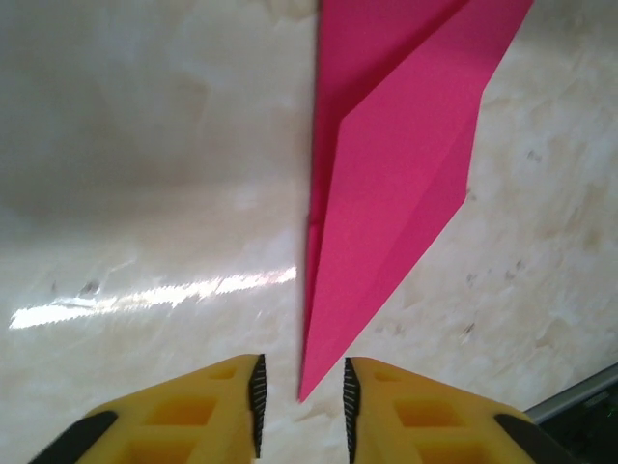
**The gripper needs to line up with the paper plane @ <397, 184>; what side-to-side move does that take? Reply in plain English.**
Approximately 1.6 inches to the right.

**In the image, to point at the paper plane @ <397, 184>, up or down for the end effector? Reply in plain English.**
Nudge it up.

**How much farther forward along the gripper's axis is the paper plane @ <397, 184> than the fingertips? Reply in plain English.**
3.6 inches along the approach axis.

